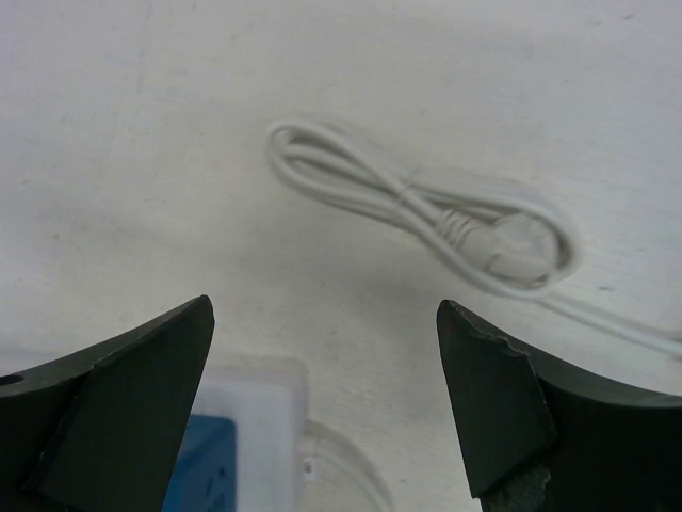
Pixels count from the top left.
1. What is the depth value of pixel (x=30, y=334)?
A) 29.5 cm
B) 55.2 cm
A)
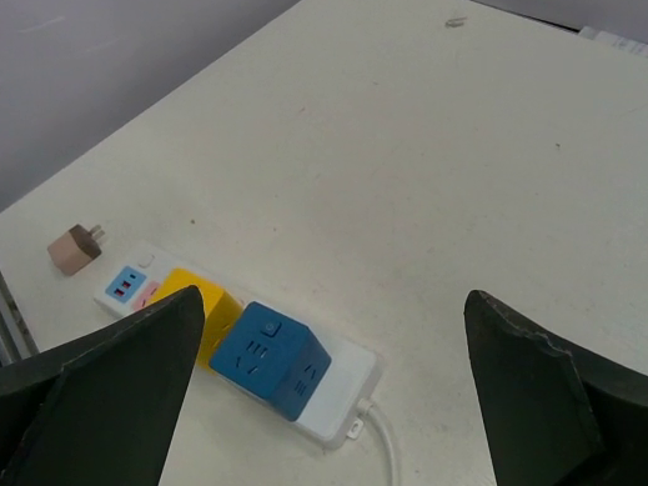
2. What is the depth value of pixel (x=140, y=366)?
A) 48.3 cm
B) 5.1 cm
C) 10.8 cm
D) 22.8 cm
C)
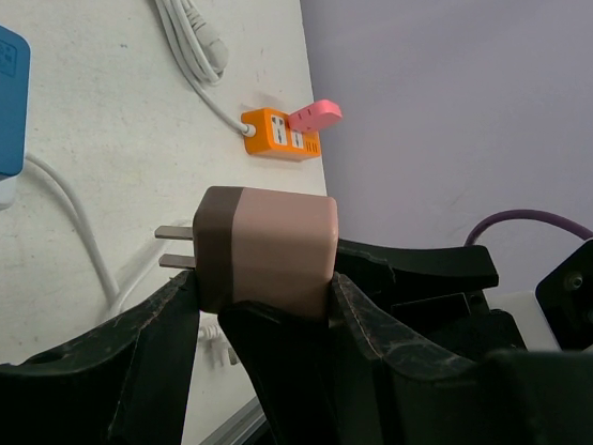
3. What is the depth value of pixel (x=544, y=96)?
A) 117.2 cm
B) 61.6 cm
B)
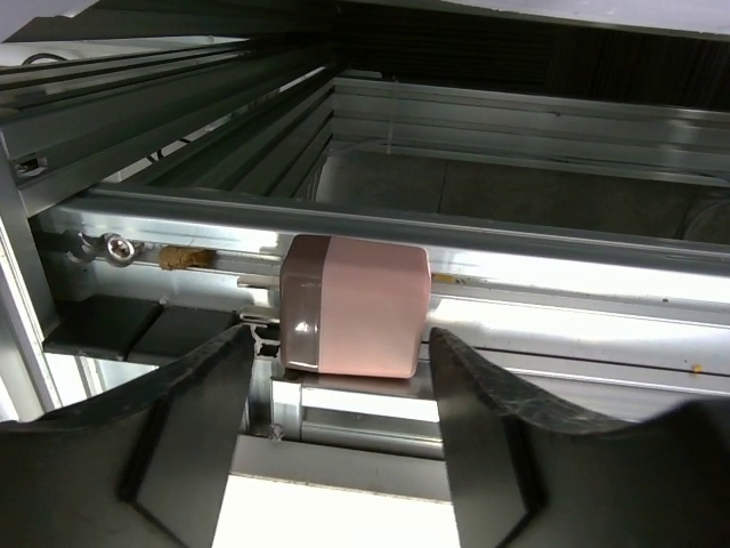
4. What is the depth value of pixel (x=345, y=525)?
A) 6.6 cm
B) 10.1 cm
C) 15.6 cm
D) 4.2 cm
C)
